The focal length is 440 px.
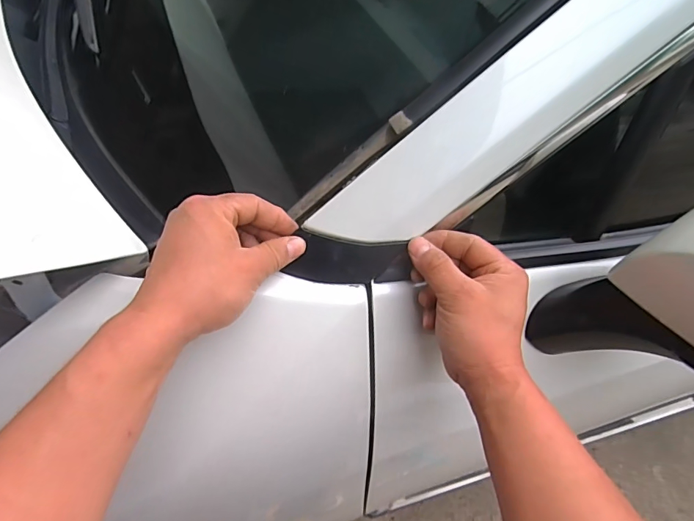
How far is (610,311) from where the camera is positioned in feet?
1.20

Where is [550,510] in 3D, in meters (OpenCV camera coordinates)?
(0.121, 0.149, 0.259)

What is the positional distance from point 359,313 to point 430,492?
86.6 cm

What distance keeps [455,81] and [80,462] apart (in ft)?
1.12

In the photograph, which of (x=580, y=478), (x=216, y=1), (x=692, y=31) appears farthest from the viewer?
(x=216, y=1)

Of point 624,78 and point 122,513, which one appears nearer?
point 624,78

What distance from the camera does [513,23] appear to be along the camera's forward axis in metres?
0.33

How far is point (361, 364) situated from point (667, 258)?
251 millimetres

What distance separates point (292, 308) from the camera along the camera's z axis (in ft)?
1.15

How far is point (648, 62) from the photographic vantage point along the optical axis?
1.048 ft

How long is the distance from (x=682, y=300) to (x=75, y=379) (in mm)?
408

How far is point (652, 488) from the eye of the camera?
1.30 meters

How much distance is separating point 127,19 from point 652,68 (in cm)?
68.0

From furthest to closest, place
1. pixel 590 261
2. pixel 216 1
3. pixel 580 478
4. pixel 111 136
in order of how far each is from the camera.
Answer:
pixel 216 1
pixel 111 136
pixel 590 261
pixel 580 478

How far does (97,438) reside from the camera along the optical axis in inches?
9.30

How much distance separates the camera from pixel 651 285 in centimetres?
33.7

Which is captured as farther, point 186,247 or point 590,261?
point 590,261

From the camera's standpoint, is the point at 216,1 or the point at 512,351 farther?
the point at 216,1

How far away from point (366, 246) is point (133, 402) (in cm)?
19.4

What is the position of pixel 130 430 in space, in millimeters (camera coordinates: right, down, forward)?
(-126, 99, 253)

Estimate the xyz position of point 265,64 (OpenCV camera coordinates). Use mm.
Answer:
(-316, -763, 1698)

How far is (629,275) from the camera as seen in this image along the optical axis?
0.34 m

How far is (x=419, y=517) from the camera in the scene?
120.9 cm
